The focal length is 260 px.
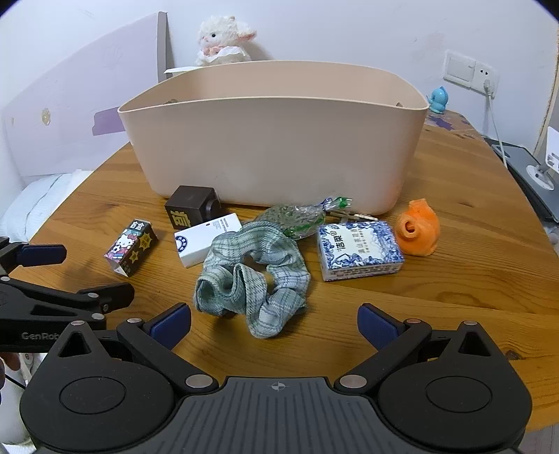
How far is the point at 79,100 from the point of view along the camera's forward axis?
664 millimetres

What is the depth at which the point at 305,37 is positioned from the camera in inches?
20.11

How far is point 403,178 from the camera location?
210mm

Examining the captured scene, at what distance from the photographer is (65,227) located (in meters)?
0.27

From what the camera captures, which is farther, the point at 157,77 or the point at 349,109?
the point at 157,77

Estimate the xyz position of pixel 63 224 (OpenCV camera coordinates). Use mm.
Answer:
(-298, -29, 270)

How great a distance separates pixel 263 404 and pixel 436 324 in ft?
0.56

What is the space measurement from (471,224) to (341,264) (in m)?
0.18

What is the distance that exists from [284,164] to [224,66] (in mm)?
235

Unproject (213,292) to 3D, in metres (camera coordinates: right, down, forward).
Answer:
(-0.043, 0.031, 0.168)

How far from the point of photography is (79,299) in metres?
0.11

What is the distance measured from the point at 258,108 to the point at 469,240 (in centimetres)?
23.9

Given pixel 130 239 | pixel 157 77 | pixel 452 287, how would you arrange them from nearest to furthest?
pixel 452 287, pixel 130 239, pixel 157 77

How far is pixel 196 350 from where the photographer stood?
0.16 metres

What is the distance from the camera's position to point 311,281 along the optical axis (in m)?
0.20

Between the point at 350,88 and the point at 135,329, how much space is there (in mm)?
365

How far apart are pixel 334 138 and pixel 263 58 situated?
1.962 ft

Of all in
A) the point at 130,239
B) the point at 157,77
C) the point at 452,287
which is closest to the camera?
the point at 452,287

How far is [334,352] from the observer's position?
0.16m

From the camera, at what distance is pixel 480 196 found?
271mm

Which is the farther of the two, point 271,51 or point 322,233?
point 271,51

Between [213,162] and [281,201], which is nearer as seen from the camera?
[213,162]

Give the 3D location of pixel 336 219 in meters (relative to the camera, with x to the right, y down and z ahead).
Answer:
(0.054, -0.023, 0.236)
